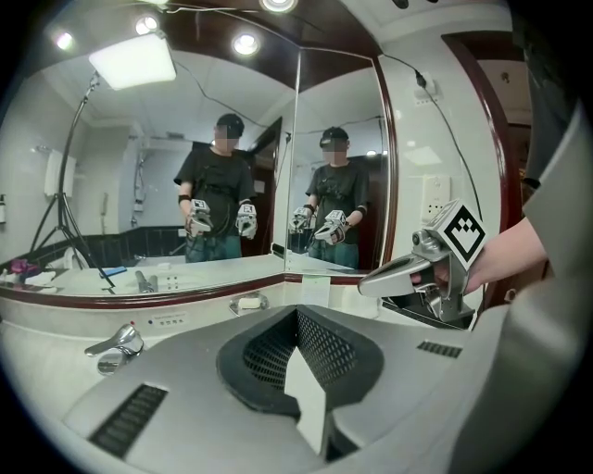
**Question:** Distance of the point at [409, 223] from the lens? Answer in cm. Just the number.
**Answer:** 39.5

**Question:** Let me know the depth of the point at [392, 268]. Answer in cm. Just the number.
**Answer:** 19.6

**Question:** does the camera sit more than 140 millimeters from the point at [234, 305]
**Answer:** Yes

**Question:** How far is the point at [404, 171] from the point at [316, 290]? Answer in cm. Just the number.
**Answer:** 51.4

